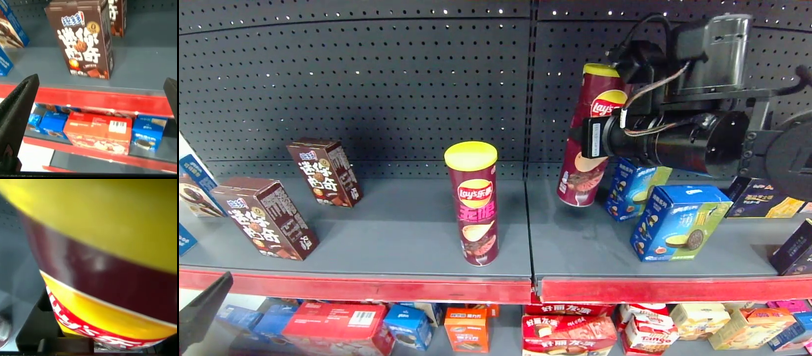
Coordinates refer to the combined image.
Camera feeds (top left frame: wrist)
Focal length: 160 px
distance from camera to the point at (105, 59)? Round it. 29 cm.
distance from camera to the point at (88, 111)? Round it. 61 cm.
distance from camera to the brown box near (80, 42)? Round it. 28 cm.
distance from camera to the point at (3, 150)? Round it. 8 cm.
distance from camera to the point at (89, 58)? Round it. 30 cm.
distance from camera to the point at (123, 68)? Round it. 34 cm.
